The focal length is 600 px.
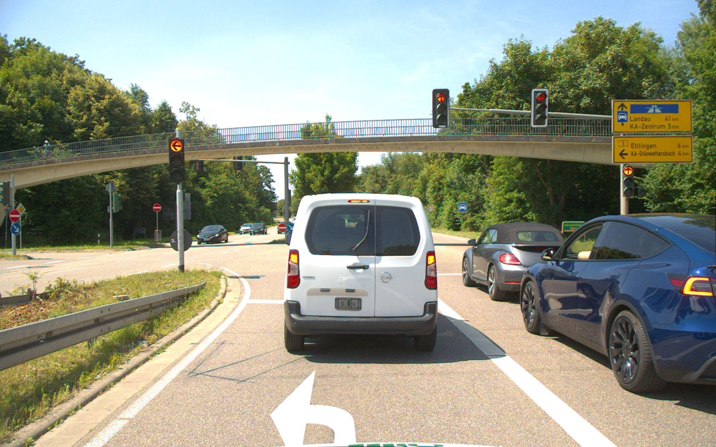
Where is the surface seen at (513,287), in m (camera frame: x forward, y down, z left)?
(11.21, 1.21, -2.79)

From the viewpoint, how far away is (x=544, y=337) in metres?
7.94

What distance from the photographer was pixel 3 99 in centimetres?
5134

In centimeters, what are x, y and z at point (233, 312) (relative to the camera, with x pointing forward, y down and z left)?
(980, 144, 213)

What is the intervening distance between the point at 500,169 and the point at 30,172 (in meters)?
35.6

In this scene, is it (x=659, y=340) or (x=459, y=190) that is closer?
(x=659, y=340)

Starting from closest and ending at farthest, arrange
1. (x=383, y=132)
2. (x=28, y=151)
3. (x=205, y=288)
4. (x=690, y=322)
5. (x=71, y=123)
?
(x=690, y=322)
(x=205, y=288)
(x=383, y=132)
(x=28, y=151)
(x=71, y=123)

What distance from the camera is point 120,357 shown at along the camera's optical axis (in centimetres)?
620

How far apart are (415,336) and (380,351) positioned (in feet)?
2.61

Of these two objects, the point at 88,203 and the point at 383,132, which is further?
the point at 88,203

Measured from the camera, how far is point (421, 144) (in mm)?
36868

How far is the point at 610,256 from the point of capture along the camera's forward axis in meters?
6.73

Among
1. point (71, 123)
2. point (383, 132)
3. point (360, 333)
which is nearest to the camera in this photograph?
point (360, 333)

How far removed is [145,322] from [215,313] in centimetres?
181

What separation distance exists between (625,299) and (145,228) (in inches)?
2749

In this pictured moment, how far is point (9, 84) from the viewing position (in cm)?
5205

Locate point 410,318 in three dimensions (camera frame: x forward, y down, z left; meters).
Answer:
(6.56, 1.03, -0.51)

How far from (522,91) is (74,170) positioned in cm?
3192

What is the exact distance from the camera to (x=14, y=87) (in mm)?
51486

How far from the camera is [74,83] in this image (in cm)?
5993

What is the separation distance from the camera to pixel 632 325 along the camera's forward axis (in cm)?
557

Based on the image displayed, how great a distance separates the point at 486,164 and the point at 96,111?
37.5 metres

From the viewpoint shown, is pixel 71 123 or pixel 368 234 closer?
pixel 368 234
